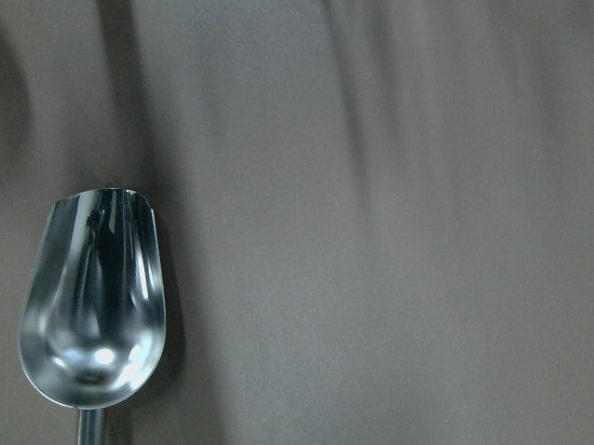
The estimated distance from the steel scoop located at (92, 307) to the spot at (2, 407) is 124 millimetres.
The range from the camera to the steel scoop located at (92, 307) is 296 millimetres.
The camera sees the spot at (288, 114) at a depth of 319 millimetres.
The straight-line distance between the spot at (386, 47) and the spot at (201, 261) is 211 millimetres.
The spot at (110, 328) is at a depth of 298 millimetres.
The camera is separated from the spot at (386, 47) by 317 millimetres.
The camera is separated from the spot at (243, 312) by 330 millimetres.
